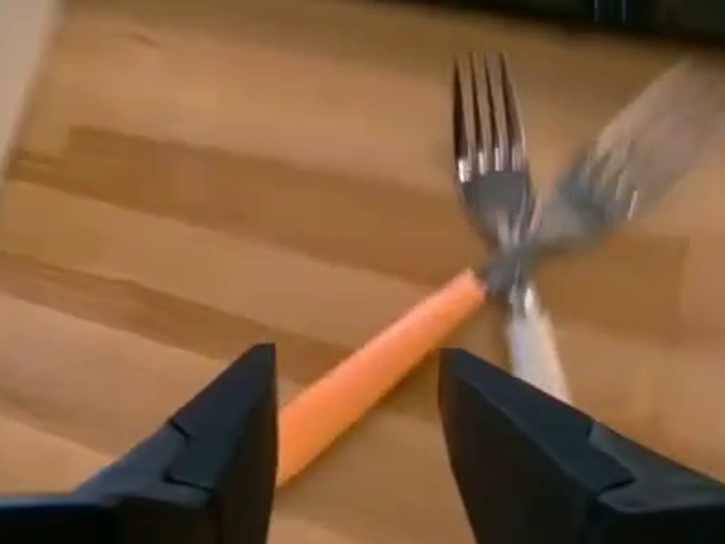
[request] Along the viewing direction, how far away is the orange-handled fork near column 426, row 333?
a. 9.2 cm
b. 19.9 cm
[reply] b
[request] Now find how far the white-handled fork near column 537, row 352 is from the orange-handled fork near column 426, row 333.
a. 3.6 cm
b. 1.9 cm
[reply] a
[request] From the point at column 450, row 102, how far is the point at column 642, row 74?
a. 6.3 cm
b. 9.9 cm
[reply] a
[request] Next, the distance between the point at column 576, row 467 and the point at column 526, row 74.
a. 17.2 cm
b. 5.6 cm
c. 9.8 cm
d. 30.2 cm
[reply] a
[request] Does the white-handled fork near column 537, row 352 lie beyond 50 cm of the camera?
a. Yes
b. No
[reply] b
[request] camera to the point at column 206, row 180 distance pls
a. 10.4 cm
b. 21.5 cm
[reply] b
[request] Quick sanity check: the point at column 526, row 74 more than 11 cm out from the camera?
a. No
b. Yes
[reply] b
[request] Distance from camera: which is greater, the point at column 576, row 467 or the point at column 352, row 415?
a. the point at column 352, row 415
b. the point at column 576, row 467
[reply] a
